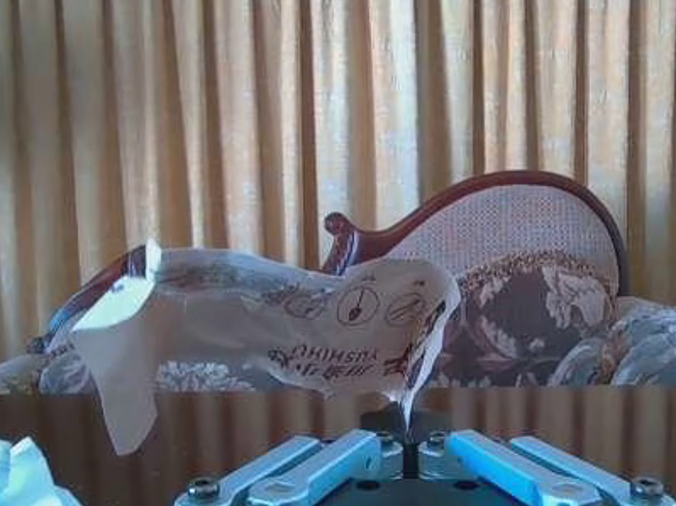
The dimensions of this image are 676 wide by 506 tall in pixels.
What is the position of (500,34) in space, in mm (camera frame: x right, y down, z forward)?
(583, -782, 2357)

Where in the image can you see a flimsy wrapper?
(278, 329)

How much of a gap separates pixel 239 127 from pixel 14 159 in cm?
84.5

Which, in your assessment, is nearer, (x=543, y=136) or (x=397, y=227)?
(x=397, y=227)

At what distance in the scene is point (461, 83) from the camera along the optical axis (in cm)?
236.2

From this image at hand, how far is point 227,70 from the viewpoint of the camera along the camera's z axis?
2.402 metres

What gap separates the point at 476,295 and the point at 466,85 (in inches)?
41.50

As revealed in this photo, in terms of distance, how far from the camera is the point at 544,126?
2378 millimetres

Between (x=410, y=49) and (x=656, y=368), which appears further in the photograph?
(x=410, y=49)

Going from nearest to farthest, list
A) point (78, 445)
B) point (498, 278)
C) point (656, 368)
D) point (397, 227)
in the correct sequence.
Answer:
1. point (78, 445)
2. point (656, 368)
3. point (498, 278)
4. point (397, 227)

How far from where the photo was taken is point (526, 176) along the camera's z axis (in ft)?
6.015

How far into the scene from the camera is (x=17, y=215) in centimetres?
250.0

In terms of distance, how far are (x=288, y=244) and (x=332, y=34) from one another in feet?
2.495

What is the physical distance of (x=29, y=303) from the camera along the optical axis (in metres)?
2.542

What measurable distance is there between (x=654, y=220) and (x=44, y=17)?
231.9cm

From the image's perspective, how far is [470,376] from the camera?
5.074 feet

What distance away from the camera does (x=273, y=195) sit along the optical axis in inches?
95.32

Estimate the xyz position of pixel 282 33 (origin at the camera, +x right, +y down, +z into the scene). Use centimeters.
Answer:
(-19.5, -78.0, 237.1)
